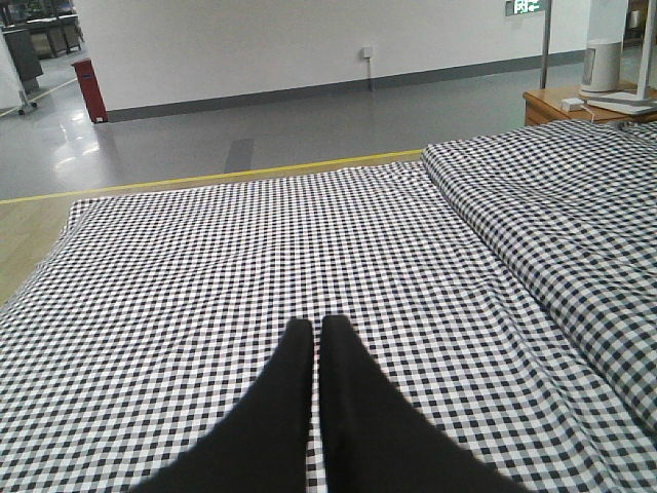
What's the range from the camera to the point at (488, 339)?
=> roughly 77.4 cm
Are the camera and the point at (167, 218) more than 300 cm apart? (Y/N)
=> N
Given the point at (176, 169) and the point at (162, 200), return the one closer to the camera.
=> the point at (162, 200)
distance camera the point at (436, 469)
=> roughly 7.9 cm
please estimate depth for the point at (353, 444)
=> roughly 7.5 cm
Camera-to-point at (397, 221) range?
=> roughly 116.7 cm
